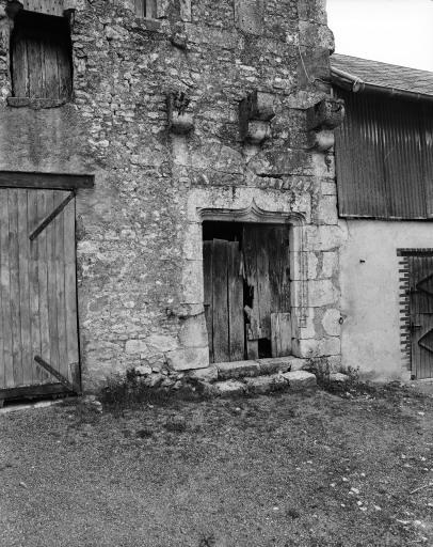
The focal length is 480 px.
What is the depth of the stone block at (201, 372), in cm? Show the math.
Edges: (189, 377), (217, 370)
True span ~ 34.9 cm
Span in the image = sqrt((217 - 189)**2 + (377 - 370)**2) = 29 px
Distance from the camera = focal length * true span / span in the image = 480 * 34.9 / 29 = 577.7 cm
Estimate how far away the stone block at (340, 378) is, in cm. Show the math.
Edges: (329, 376), (349, 378)
True span ~ 26.2 cm
Span in the image = sqrt((349 - 329)**2 + (378 - 376)**2) = 20 px
Distance from the camera = focal length * true span / span in the image = 480 * 26.2 / 20 = 628.8 cm
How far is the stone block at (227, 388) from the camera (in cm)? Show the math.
Edges: (215, 390), (244, 387)
True span ~ 34.2 cm
Span in the image = sqrt((244 - 215)**2 + (390 - 387)**2) = 29 px
Distance from the camera = focal length * true span / span in the image = 480 * 34.2 / 29 = 566.1 cm
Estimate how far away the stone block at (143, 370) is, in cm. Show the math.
Edges: (134, 370), (151, 370)
True span ~ 19.1 cm
Span in the image = 151 - 134 = 17 px
Distance from the camera = focal length * true span / span in the image = 480 * 19.1 / 17 = 539.3 cm
